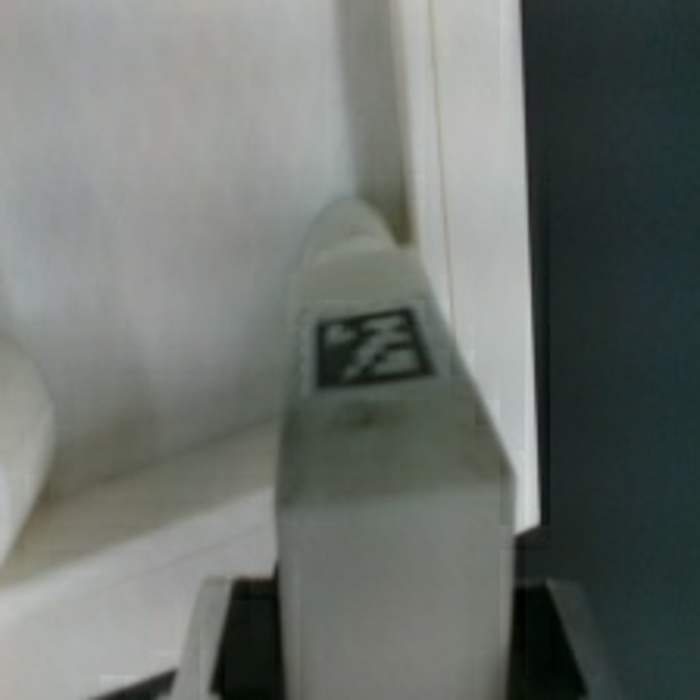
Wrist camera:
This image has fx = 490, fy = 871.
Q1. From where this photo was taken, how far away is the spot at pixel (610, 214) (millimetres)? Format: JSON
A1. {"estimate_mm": 156}

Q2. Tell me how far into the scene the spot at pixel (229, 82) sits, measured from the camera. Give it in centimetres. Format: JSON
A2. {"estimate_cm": 13.9}

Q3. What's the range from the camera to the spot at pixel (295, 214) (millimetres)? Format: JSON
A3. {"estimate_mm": 147}

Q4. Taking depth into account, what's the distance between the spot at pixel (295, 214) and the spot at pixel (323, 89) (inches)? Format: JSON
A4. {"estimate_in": 0.9}

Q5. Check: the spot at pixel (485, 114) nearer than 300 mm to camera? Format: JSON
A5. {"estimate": true}

